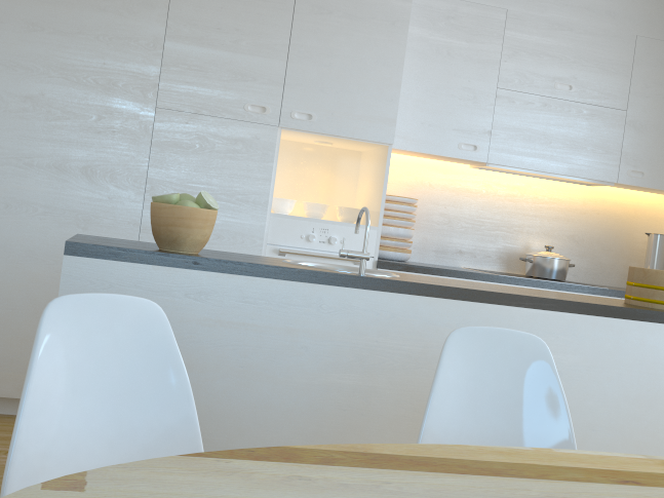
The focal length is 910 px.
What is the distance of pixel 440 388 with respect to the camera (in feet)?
6.78

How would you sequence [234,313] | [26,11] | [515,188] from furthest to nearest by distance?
[515,188], [26,11], [234,313]

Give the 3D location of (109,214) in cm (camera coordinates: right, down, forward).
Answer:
(-106, -17, 436)

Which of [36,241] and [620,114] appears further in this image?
[620,114]

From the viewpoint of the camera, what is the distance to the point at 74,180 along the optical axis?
432cm

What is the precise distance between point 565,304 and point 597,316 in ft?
0.40

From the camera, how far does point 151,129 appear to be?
4378 millimetres

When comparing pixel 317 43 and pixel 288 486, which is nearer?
pixel 288 486

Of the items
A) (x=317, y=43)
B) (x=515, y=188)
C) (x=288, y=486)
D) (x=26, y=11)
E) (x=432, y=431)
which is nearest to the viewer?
(x=288, y=486)

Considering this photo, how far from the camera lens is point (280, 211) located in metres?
4.81

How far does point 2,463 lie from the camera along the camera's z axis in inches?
142

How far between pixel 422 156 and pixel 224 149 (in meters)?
1.22

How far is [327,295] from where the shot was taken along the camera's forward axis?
2.76 meters

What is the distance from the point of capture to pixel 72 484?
1.14m

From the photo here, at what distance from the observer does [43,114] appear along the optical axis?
14.0ft

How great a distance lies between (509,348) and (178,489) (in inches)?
45.5

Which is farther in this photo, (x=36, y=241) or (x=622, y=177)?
(x=622, y=177)

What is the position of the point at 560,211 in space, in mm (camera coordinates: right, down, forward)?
(1395, -232, 5501)

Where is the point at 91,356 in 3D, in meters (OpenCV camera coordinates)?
(-0.46, 0.21, 1.75)

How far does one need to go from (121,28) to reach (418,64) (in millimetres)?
1558

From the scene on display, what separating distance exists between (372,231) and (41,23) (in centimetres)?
188

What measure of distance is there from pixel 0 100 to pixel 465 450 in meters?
3.33

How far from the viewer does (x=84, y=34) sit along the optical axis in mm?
4290
